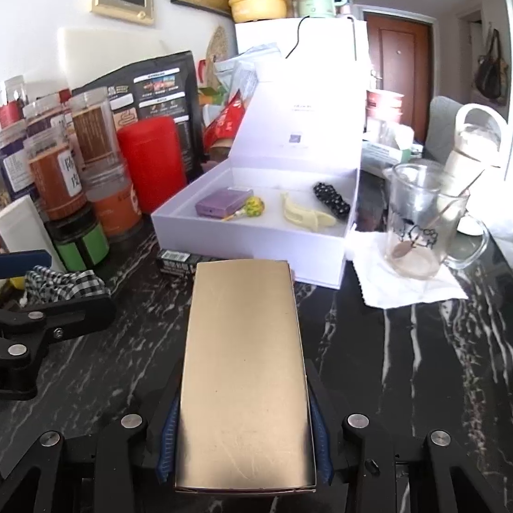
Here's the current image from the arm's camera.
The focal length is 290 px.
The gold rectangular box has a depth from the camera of 8.8 cm.
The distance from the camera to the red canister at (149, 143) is 37.1 cm.
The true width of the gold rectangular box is 4.4 cm.
